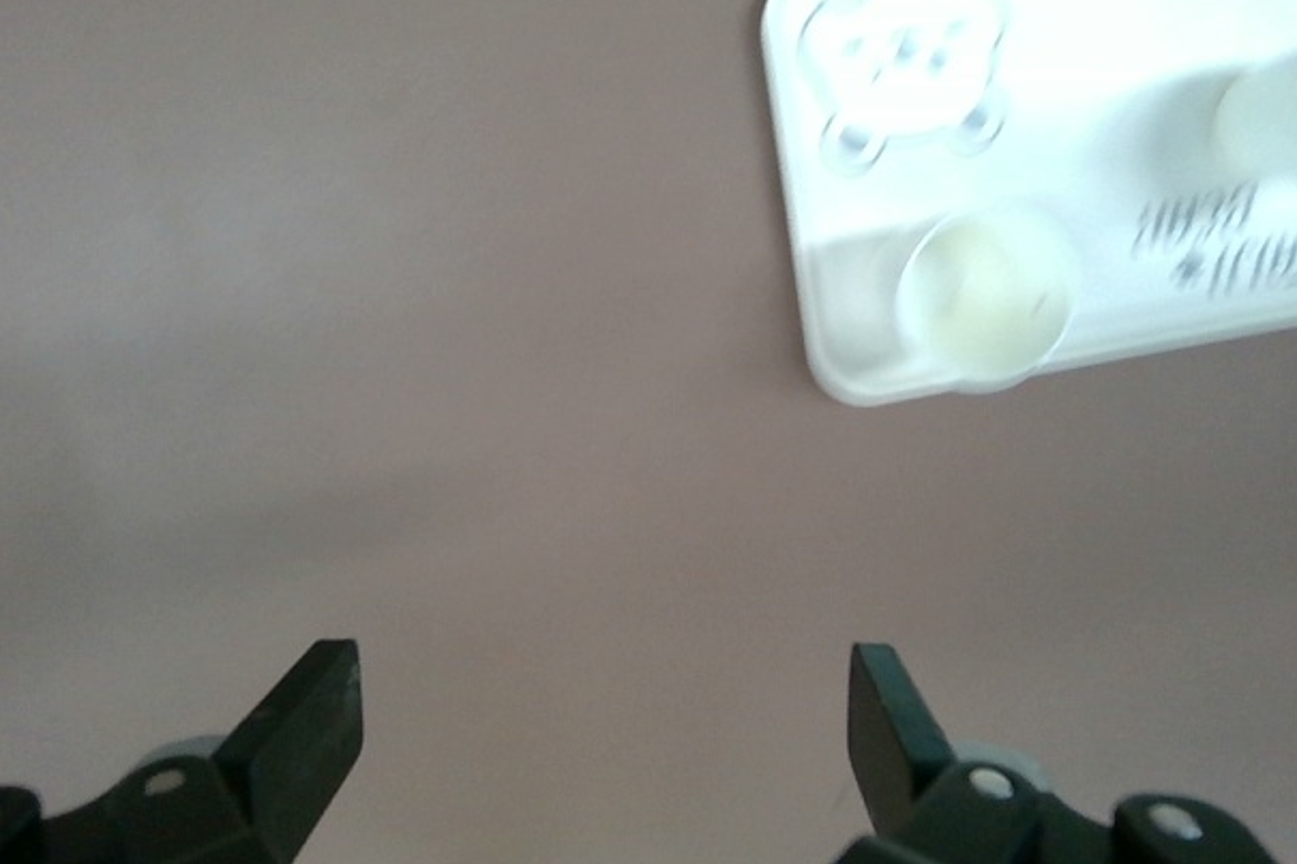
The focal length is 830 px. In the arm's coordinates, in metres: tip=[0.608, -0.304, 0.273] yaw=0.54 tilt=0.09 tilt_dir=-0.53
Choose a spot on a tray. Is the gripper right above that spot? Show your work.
Tray: at (1100, 46)
Where the gripper would land: (613, 403)
Offset right in the picture: about 0.248 m
Offset up in the picture: about 0.176 m
Picture right, in the arm's axes = (cos(yaw), sin(yaw)) = (cos(0.54), sin(0.54)) = (0.858, 0.514)
Picture up, in the arm's axes = (-sin(yaw), cos(yaw)) = (-0.514, 0.858)
Move = offset right * picture right + offset up * picture up = 0.248 * (0.858, 0.514) + 0.176 * (-0.514, 0.858) = (0.122, 0.278) m
Goal = tip + move = (0.608, -0.304) + (0.122, 0.278) = (0.730, -0.026) m
Length of the move = sqrt(0.122^2 + 0.278^2) = 0.304 m
Lined up (within 0.02 m)? 0.304 >= 0.02, so no
